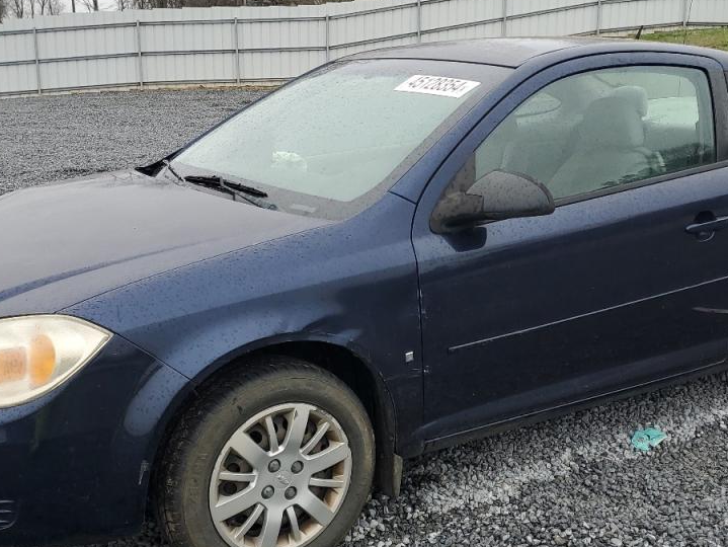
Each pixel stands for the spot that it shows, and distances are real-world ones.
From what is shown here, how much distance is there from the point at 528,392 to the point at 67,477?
1559 mm

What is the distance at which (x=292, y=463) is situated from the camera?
287 cm

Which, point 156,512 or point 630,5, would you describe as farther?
point 630,5

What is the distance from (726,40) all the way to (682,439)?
21.3m

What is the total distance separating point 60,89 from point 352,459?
2212 centimetres

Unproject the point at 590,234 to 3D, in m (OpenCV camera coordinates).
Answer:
(0.79, -0.13, 3.34)

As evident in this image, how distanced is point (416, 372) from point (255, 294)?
0.60 m

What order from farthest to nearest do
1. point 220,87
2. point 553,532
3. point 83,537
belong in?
1. point 220,87
2. point 553,532
3. point 83,537

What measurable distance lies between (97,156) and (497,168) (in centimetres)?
970

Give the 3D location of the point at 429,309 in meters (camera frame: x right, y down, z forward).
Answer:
(0.21, 0.11, 3.03)

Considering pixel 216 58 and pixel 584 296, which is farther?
pixel 216 58

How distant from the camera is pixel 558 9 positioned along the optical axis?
24.2 meters

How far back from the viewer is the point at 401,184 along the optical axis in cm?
312

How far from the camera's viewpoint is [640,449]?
12.5 feet

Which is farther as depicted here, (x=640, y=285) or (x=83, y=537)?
(x=640, y=285)

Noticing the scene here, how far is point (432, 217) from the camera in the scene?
3.07m

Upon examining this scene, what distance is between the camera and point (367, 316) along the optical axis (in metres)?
2.93

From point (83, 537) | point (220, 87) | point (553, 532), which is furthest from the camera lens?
point (220, 87)

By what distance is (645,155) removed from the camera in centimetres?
361

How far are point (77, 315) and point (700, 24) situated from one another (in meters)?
25.5

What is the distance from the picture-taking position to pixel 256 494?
2830 millimetres

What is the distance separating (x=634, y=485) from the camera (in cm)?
351

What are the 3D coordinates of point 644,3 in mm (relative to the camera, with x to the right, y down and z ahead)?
(7164, -6874, 24776)
